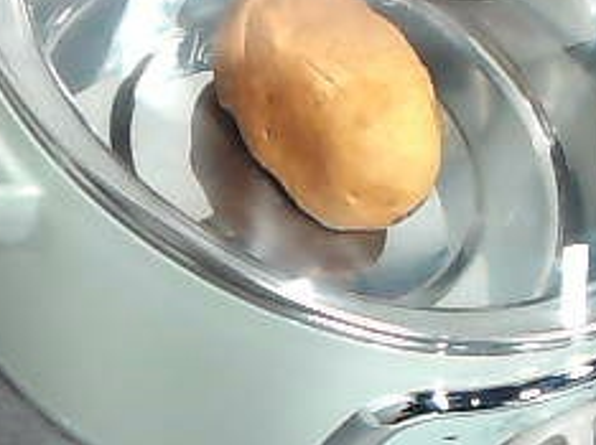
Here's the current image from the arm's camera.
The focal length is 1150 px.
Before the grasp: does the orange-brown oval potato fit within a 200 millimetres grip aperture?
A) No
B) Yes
B)
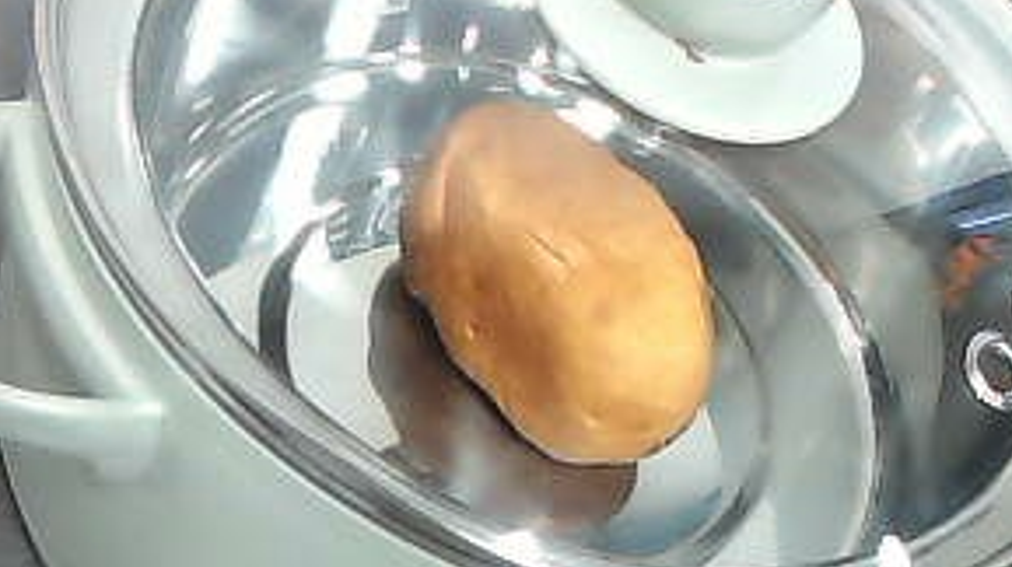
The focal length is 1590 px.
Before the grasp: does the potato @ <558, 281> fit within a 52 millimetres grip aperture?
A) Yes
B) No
B)
